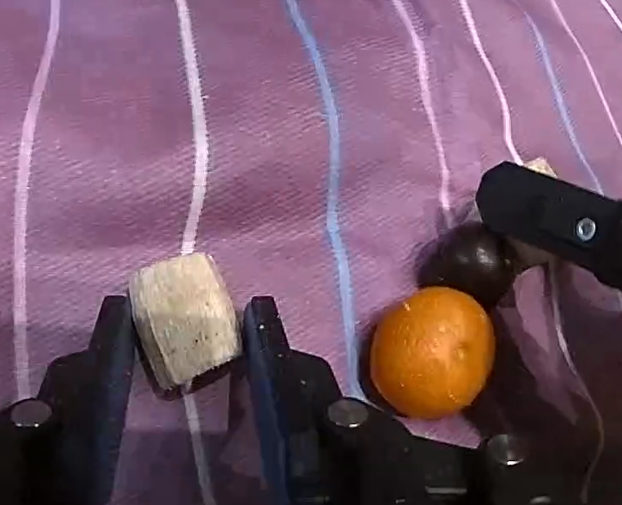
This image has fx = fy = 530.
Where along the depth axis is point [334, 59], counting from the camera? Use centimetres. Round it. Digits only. 17
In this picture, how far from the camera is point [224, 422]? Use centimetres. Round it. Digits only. 13
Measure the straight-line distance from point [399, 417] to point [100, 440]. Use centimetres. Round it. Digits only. 9
